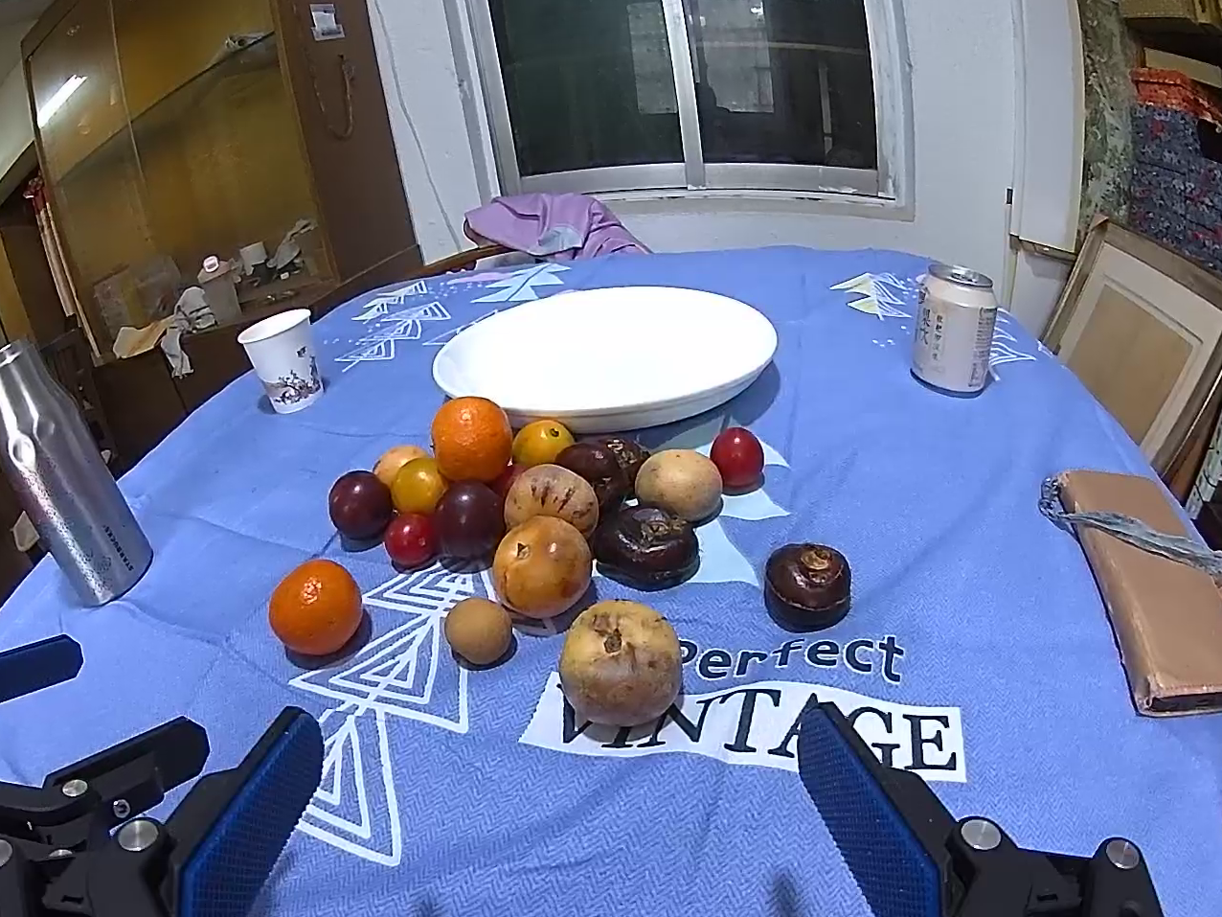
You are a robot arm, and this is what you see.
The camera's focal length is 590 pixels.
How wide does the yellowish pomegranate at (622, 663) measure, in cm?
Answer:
My estimate is 4.3 cm.
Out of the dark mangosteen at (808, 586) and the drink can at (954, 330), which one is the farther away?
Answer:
The drink can is the more distant one.
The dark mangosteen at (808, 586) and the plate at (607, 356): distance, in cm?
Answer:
Roughly 29.5 cm in a straight line.
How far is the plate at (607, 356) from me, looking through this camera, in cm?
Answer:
Approximately 46.0 cm.
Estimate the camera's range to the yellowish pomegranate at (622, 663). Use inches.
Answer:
It's roughly 7.8 in from the lens.
